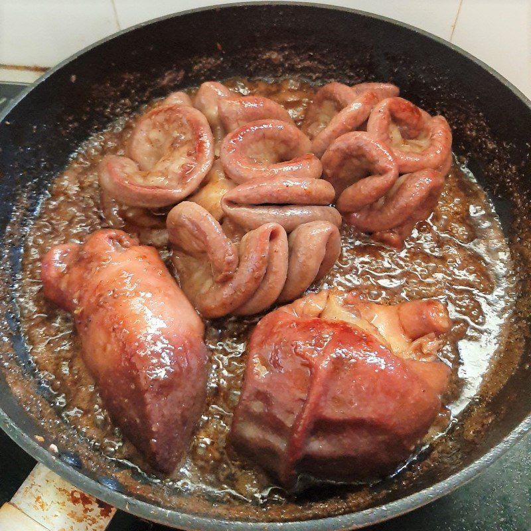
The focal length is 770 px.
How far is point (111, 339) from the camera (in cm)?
35.5
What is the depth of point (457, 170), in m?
0.46
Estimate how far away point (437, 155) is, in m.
0.41
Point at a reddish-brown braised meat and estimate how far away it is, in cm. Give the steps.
Location: (133, 338)
Opposite edges: (89, 237), (181, 456)
Size in the image = sqrt((181 - 89)^2 + (456 - 237)^2) = 238 px
True size ≈ 11.0 cm
Distance = focal length * true size / size in the image = 770 * 11.0 / 238 = 35.6 cm
